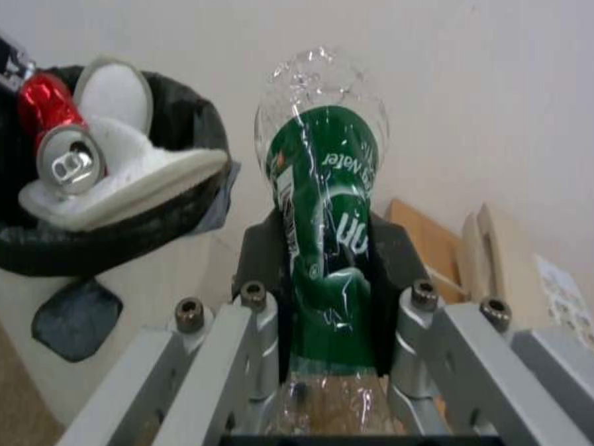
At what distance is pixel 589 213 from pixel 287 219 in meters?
0.554

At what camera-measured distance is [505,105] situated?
0.456 m

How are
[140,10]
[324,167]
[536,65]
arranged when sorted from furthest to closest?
1. [140,10]
2. [536,65]
3. [324,167]

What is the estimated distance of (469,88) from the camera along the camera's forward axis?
1.519ft

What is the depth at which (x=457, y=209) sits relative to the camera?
1.716ft

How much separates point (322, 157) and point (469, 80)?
1.455 feet

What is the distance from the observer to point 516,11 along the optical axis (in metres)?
0.418

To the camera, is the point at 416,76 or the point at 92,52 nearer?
the point at 416,76

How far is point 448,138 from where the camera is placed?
49.2 centimetres

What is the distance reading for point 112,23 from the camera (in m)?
0.606

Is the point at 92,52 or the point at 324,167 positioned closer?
the point at 324,167

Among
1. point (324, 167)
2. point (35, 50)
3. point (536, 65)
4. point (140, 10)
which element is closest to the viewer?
point (324, 167)

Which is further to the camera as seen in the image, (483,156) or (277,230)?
(483,156)

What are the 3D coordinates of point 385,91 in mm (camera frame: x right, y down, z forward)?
(135, -151, 498)

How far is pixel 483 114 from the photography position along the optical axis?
1.537 feet

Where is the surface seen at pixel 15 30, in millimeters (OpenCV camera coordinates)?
(-605, -310, 680)

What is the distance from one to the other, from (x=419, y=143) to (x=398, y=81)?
7.9 centimetres

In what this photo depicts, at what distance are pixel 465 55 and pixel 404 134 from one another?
0.113m

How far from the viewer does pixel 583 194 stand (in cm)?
46.3

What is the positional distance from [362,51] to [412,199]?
196 millimetres

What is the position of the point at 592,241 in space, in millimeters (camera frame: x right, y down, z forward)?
(433, 21, 479)

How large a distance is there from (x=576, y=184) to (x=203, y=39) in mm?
603

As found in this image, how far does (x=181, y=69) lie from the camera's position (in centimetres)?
59.4
